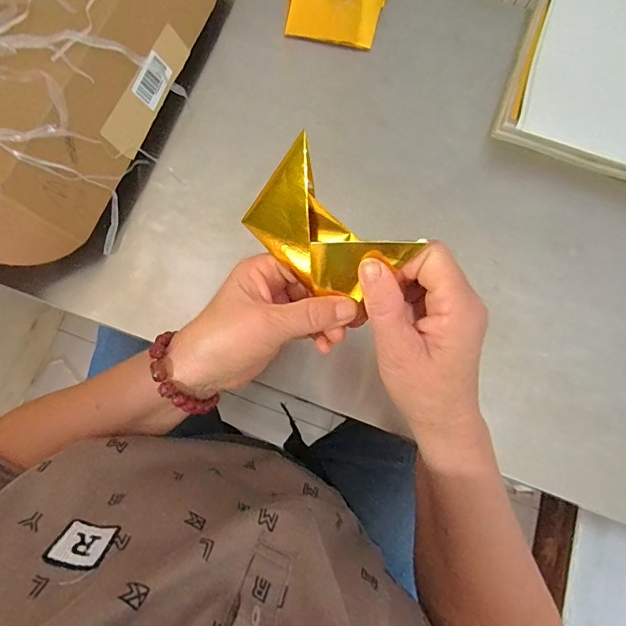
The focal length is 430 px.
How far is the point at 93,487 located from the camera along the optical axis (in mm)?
248

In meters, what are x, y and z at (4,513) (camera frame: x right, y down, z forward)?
(-0.163, 0.105, 0.210)

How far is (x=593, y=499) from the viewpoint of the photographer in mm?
389

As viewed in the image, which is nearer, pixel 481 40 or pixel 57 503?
pixel 57 503

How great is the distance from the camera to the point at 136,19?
35.5cm

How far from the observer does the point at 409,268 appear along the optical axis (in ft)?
0.886

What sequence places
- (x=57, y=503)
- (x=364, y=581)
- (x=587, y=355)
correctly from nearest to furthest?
(x=57, y=503)
(x=364, y=581)
(x=587, y=355)

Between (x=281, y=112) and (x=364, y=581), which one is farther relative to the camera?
(x=281, y=112)

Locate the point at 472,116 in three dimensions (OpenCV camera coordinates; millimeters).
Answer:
(163, -209, 462)

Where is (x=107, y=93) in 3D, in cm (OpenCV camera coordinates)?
(-18.5, -19.8, 34.3)

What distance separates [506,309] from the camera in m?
0.419

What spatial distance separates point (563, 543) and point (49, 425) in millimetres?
1100

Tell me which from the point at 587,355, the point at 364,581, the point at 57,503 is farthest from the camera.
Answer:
the point at 587,355

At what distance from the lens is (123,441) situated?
28.3cm

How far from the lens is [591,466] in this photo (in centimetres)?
39.7

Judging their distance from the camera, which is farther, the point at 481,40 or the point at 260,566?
the point at 481,40

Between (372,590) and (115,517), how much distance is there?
0.161 m

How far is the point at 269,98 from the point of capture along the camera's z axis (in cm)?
42.4

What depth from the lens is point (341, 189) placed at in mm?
426

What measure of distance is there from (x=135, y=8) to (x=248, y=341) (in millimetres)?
335

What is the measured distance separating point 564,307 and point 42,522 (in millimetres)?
436

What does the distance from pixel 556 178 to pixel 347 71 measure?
0.238m

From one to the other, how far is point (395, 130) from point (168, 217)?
0.253 m
